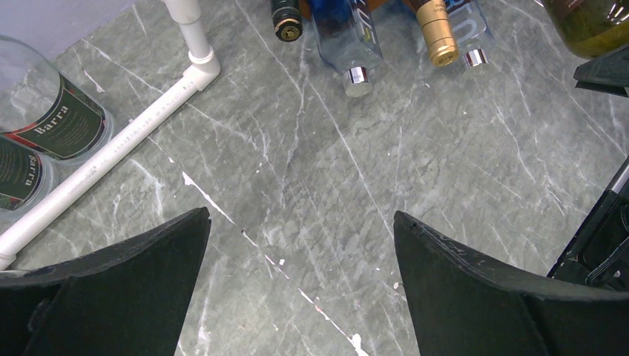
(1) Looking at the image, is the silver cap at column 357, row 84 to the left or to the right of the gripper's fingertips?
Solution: right
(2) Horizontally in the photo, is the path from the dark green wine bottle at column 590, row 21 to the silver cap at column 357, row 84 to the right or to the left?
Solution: left
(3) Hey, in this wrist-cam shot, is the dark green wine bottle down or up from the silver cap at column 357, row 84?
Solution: up
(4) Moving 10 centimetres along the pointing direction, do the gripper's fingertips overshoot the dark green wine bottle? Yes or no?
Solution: no
